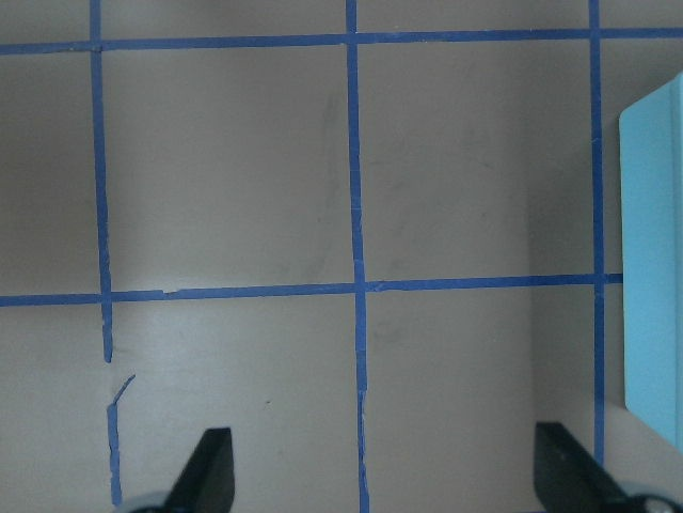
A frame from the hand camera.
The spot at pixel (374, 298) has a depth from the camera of 488 millimeters.
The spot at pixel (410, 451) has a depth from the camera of 496 millimeters.
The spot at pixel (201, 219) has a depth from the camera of 481 millimeters.
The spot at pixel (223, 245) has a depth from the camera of 482 millimeters.
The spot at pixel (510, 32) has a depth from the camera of 478 millimeters.
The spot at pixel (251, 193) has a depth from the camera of 480 millimeters.
